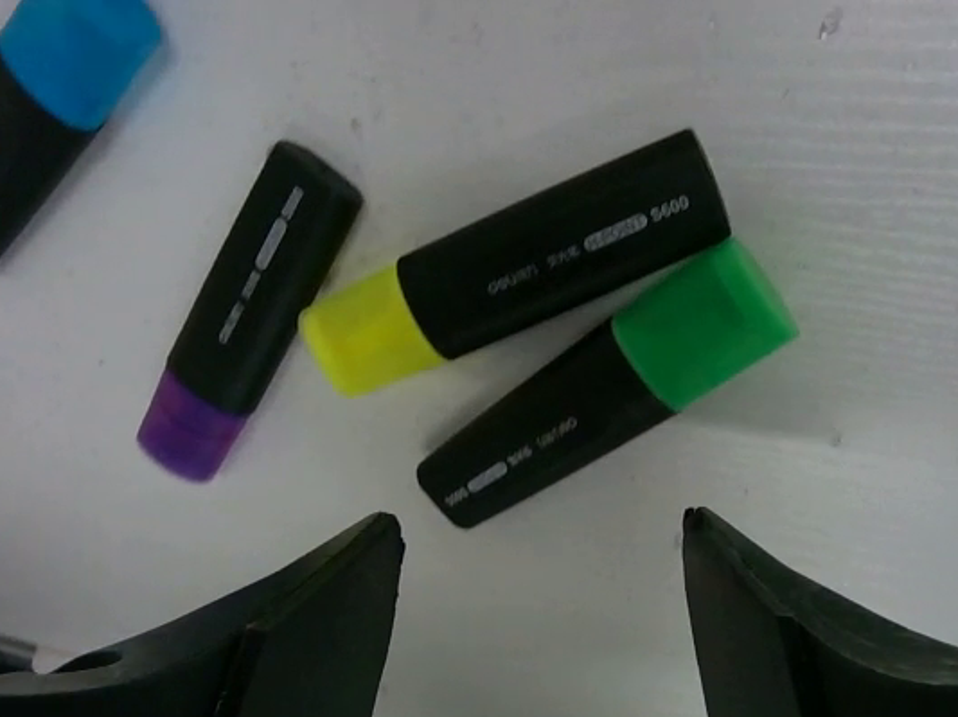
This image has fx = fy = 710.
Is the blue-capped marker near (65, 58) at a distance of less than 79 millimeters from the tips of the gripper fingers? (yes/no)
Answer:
No
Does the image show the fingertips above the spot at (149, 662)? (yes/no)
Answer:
Yes
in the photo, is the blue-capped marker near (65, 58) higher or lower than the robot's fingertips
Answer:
Higher
